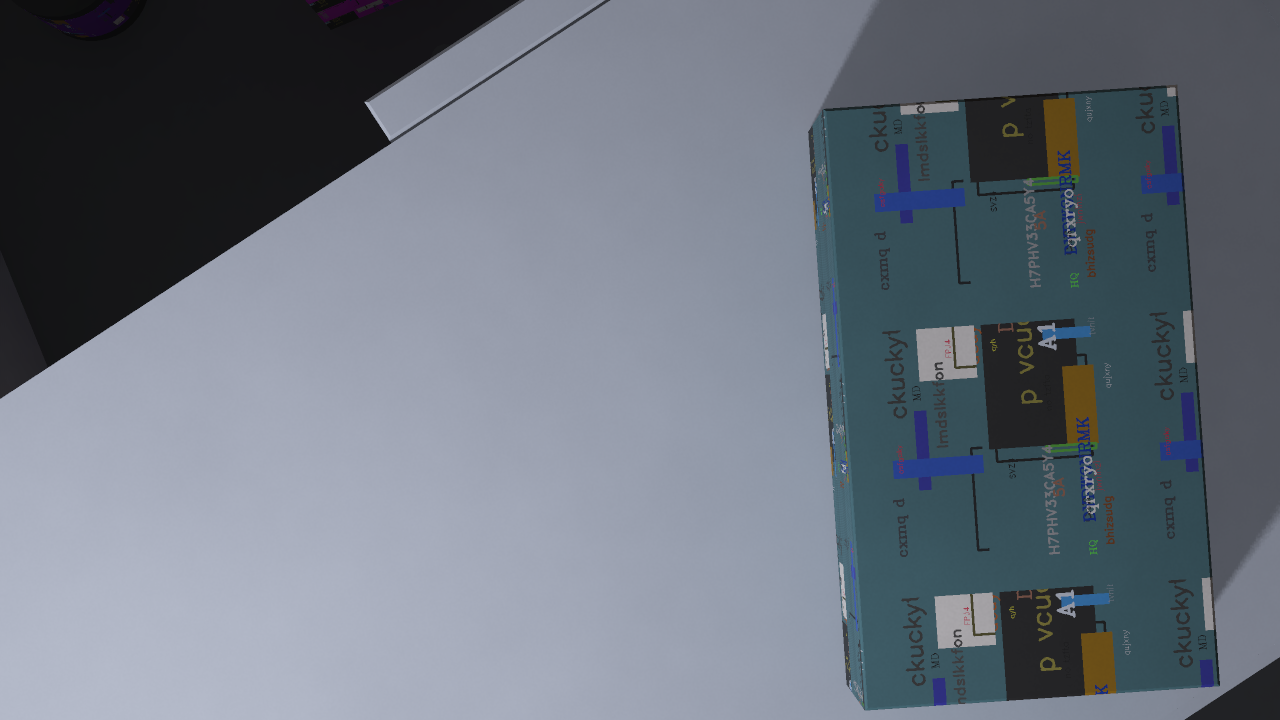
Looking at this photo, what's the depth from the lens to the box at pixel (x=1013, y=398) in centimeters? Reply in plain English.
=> From the viewpoint of this photo, the box at pixel (x=1013, y=398) is 70.8 cm away.
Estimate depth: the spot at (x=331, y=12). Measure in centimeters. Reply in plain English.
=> From where the picture was taken, the spot at (x=331, y=12) is about 133.3 cm away.
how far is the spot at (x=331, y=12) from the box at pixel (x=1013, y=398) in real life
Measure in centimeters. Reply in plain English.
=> The 3D distance between the box at pixel (x=1013, y=398) and the spot at (x=331, y=12) comes to 70.3 cm.
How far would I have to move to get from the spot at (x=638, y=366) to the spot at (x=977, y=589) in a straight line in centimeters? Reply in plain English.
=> Measured in 3D, the distance from the spot at (x=638, y=366) to the spot at (x=977, y=589) is 12.8 cm.
